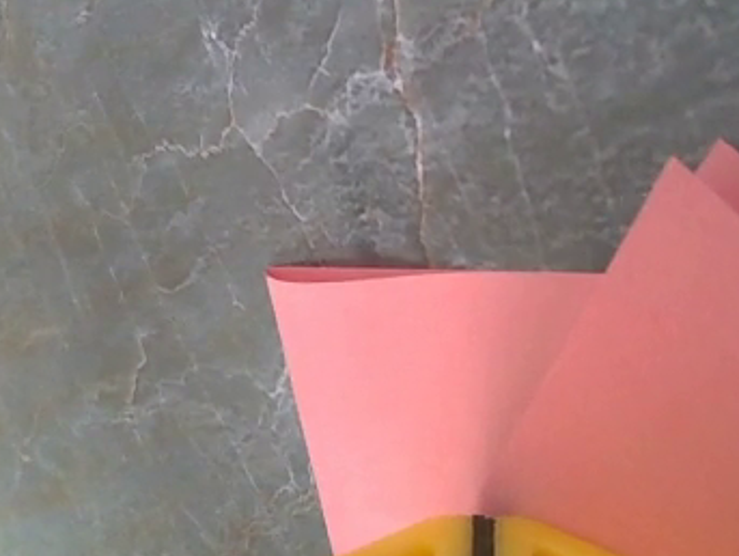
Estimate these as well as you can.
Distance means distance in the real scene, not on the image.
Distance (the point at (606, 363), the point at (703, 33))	30 mm
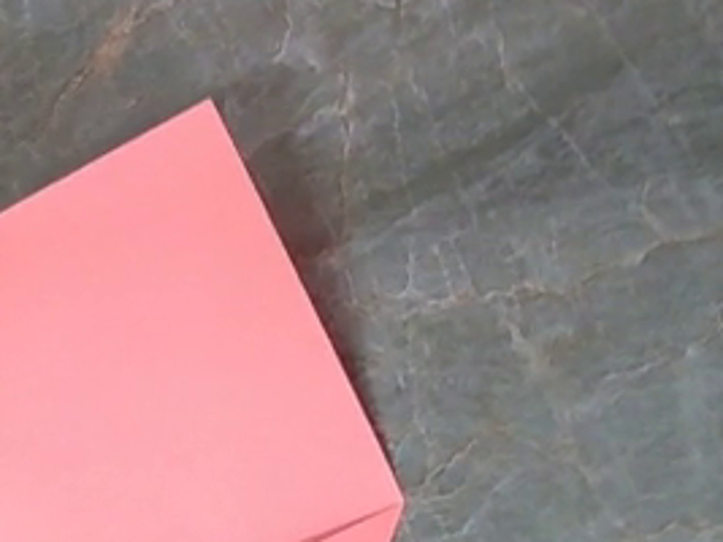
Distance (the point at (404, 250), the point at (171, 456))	68 mm
